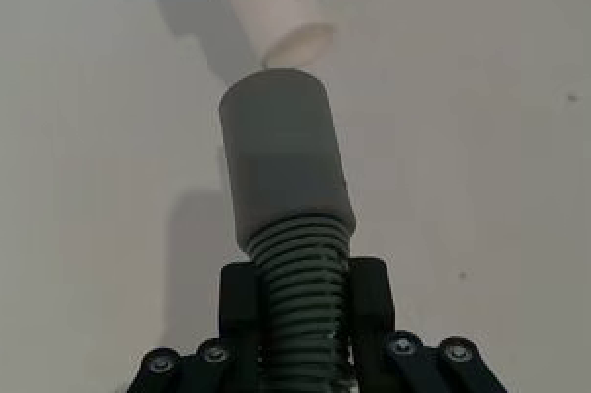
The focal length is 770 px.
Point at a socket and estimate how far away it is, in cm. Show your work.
Position in the image: (280, 149)
Opposite edges: (227, 163), (337, 146)
Apparent size = sqrt((337 - 227)^2 + (163 - 146)^2) = 111 px
True size ≈ 2.4 cm
Distance = focal length * true size / apparent size = 770 * 2.4 / 111 = 16.6 cm
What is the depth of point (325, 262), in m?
0.16
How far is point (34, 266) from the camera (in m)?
0.23
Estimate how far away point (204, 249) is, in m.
0.25
